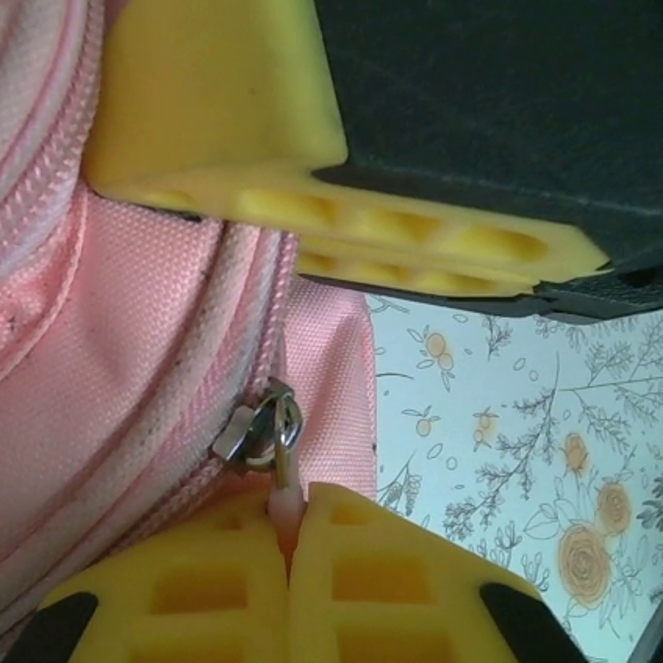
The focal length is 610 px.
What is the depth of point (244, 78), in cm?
5.6
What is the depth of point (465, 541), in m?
0.281
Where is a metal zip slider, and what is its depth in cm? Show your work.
Pixel: (258, 440)
Edges: (247, 470), (289, 386)
Span in pixels = sqrt((289 - 247)^2 + (470 - 386)^2) = 94 px
Real span: about 1.2 cm
Depth = focal length * real span / span in pixels = 610 * 1.2 / 94 = 7.8 cm
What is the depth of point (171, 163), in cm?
6.4
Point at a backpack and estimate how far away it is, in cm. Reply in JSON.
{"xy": [14, 357], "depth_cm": 7.7}
